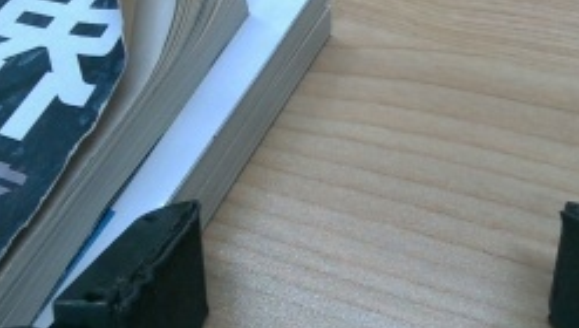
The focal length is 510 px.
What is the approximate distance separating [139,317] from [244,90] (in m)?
0.057

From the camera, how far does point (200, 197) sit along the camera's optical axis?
0.108 meters

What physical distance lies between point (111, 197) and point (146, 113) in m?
0.017

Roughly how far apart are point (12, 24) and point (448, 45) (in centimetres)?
10.3

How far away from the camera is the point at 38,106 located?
97mm

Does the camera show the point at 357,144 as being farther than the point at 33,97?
Yes

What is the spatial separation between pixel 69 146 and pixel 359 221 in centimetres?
5.9

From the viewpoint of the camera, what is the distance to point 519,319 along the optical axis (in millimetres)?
98

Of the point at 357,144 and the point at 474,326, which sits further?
the point at 357,144

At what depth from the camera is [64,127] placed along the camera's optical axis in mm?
94

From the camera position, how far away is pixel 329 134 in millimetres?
125

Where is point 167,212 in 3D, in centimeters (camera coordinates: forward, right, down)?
(9.1, -2.1, 0.9)

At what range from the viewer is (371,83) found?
0.434ft

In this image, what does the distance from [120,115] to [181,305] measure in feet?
0.120

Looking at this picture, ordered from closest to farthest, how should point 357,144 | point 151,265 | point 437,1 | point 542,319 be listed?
point 151,265, point 542,319, point 357,144, point 437,1

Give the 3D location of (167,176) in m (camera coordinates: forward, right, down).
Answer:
(0.100, -0.023, 0.003)

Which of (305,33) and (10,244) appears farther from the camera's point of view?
(305,33)

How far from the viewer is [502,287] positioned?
0.332 ft

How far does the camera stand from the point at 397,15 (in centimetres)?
14.5

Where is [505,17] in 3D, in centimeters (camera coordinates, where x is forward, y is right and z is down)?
(14.1, 6.1, -4.1)

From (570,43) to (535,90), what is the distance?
20 mm

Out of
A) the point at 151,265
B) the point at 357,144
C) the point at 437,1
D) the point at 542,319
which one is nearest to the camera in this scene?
the point at 151,265

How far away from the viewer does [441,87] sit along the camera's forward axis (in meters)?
0.130
